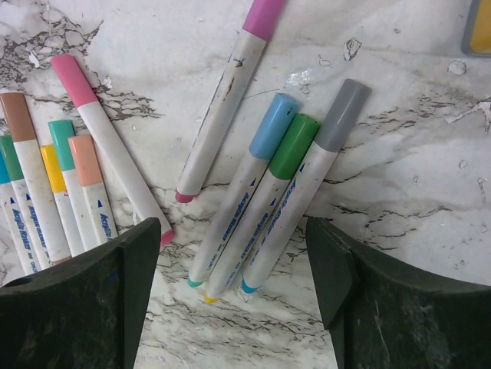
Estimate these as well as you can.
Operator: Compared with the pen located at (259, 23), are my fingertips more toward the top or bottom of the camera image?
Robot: bottom
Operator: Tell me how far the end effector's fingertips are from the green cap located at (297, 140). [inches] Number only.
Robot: 2.0
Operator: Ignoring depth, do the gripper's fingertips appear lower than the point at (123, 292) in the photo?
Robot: no
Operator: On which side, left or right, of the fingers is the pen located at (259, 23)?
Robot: right
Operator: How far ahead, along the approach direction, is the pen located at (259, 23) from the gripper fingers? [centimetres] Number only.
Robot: 5.9
